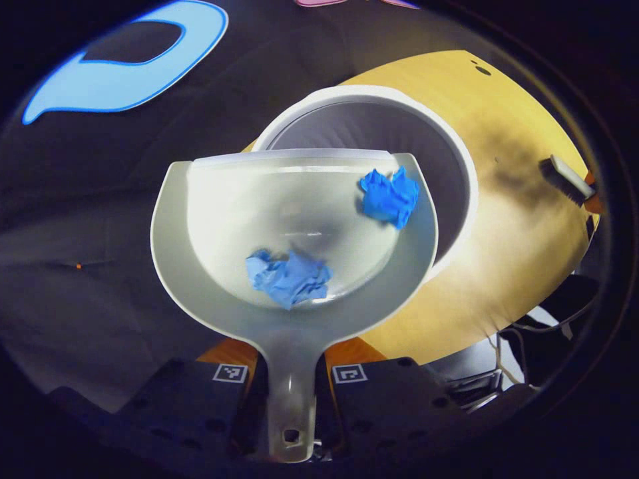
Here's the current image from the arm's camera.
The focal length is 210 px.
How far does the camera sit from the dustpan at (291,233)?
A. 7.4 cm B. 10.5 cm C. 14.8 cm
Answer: C. 14.8 cm
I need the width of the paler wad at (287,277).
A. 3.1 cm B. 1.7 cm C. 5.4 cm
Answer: C. 5.4 cm
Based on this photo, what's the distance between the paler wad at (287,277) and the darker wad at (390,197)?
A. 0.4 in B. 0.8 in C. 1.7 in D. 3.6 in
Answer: D. 3.6 in
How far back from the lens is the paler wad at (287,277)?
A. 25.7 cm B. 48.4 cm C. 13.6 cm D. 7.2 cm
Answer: C. 13.6 cm
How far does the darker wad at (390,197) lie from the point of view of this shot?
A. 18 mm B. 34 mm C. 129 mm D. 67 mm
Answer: C. 129 mm
